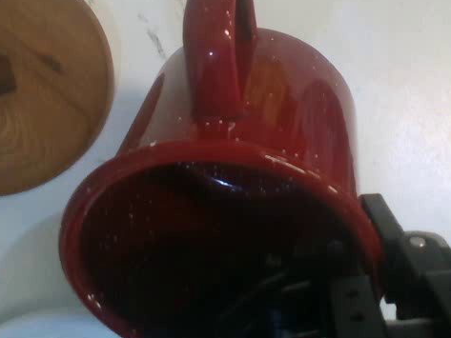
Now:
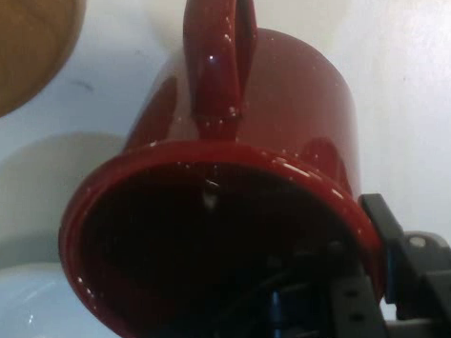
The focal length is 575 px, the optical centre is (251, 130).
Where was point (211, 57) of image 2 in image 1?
moved
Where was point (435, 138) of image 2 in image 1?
[403, 213]
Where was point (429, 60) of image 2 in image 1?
[395, 147]
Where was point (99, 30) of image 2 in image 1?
[123, 118]
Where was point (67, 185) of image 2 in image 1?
hidden
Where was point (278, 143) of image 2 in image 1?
moved
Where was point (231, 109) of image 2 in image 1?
moved
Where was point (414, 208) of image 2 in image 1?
hidden
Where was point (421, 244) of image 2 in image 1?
on the gripper
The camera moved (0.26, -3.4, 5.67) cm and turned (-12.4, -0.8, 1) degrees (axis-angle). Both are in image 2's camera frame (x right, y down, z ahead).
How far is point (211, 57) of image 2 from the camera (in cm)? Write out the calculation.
Match in image 1: it moved, so can't triangulate
Estimated depth ≈ 13.6 cm
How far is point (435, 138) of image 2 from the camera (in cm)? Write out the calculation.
Match in image 1: (403, 213)
Lens distortion: small
Corrected for the turn = (403, 213) rotated by (12.4, 0.8, -1) degrees = (411, 85)
Shift in y = 85 − 138 = -53 px
Pixels from centre = 85 − 130 = -45 px
Depth = (focal length × move down − pixels from centre × move ahead) / shift = (575 × (-3.4) − (-45) × 5.67) / (-53) = (-1955 − (-255.15)) / (-53) = -1699.85 / (-53) = 32.1 cm
